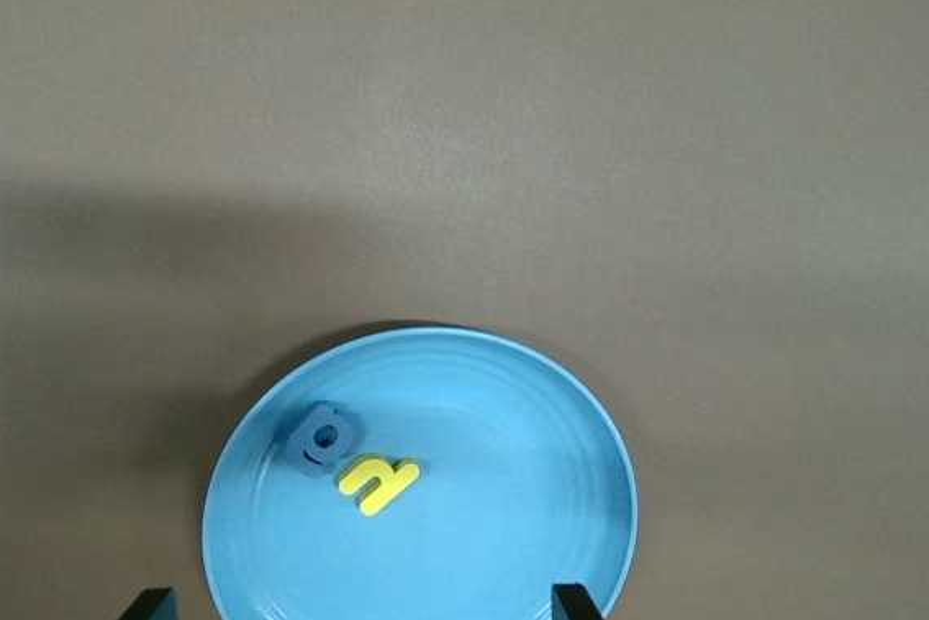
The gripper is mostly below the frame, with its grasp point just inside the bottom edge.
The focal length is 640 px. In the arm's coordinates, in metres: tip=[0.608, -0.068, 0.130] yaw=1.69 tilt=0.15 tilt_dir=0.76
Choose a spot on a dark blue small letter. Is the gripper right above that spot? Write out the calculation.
Dark blue small letter: at (320, 437)
Where the gripper would land: (356, 432)
Offset right in the picture ~ -0.016 m
Offset up in the picture ~ -0.002 m
Picture right, in the arm's axes = (cos(yaw), sin(yaw)) = (cos(1.69), sin(1.69)) = (-0.119, 0.993)
Picture up, in the arm's axes = (-sin(yaw), cos(yaw)) = (-0.993, -0.119)
Move = offset right * picture right + offset up * picture up = -0.016 * (-0.119, 0.993) + (-0.002) * (-0.993, -0.119) = (0.004, -0.016) m
Goal = tip + move = (0.608, -0.068) + (0.004, -0.016) = (0.612, -0.084) m
Length of the move = sqrt(0.004**2 + (-0.016)**2) = 0.016 m
Lined up (within 0.02 m)? 0.016 < 0.02, so yes
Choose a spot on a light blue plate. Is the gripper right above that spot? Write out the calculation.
Light blue plate: at (536, 510)
Where the gripper would land: (356, 432)
Offset right in the picture ~ 0.086 m
Offset up in the picture ~ -0.048 m
Picture right, in the arm's axes = (cos(yaw), sin(yaw)) = (cos(1.69), sin(1.69)) = (-0.119, 0.993)
Picture up, in the arm's axes = (-sin(yaw), cos(yaw)) = (-0.993, -0.119)
Move = offset right * picture right + offset up * picture up = 0.086 * (-0.119, 0.993) + (-0.048) * (-0.993, -0.119) = (0.037, 0.091) m
Goal = tip + move = (0.608, -0.068) + (0.037, 0.091) = (0.645, 0.023) m
Length of the move = sqrt(0.037**2 + 0.091**2) = 0.098 m
Lined up (within 0.02 m)? 0.098 >= 0.02, so no
